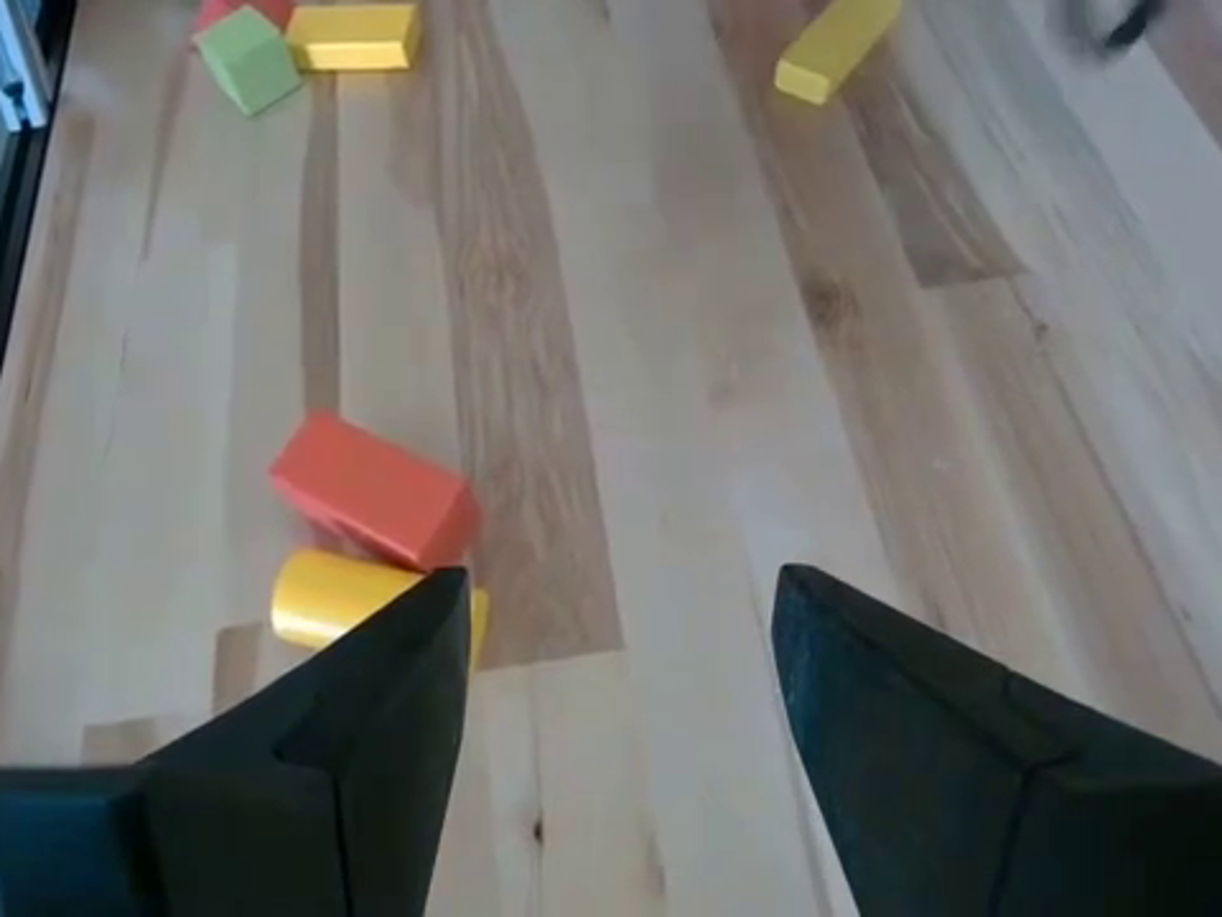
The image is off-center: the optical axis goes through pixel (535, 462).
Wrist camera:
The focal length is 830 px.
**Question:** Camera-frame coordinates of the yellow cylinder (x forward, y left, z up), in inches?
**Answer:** (9.9, 2.6, -1.5)

